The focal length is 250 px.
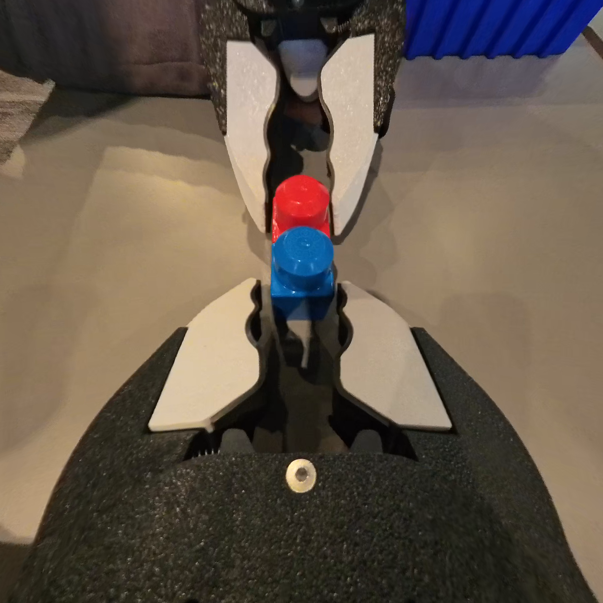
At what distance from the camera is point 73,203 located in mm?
183

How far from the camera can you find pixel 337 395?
7.2 cm

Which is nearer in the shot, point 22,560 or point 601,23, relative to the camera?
point 22,560

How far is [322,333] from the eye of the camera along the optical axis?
154 millimetres

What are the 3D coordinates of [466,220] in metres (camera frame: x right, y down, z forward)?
(0.127, -0.063, 0.195)

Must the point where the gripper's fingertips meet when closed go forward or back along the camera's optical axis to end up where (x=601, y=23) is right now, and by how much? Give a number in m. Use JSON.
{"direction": "forward", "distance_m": 0.191}

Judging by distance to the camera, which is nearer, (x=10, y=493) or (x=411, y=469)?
(x=411, y=469)

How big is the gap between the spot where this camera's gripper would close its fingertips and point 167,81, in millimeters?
225

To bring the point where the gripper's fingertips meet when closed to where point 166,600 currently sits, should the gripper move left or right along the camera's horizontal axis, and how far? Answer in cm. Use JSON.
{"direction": "left", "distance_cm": 1.8}

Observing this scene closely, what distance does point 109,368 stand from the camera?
0.14m

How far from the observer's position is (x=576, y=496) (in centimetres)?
12.8

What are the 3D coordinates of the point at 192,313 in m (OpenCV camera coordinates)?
(-0.067, 0.008, 0.155)

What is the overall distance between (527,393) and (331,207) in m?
0.16

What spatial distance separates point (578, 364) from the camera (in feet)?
0.51

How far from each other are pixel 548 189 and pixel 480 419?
0.829 ft

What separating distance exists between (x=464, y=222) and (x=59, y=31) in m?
0.33

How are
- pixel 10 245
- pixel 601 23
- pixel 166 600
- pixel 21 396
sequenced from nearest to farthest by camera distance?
1. pixel 166 600
2. pixel 21 396
3. pixel 10 245
4. pixel 601 23

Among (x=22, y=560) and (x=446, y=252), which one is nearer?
(x=22, y=560)

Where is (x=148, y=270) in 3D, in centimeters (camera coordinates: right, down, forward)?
(-10.0, -2.0, 16.5)

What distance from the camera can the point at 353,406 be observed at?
68mm

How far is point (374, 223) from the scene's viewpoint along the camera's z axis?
0.621 ft

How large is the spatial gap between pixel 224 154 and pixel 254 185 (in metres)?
0.09

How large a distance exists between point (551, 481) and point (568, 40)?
0.44 meters

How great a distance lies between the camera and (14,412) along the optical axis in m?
0.13

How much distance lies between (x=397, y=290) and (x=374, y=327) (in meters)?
0.09

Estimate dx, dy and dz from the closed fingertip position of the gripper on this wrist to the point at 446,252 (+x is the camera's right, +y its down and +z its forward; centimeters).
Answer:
(10.5, -2.5, 3.9)

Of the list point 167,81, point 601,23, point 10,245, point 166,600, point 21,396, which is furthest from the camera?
point 601,23
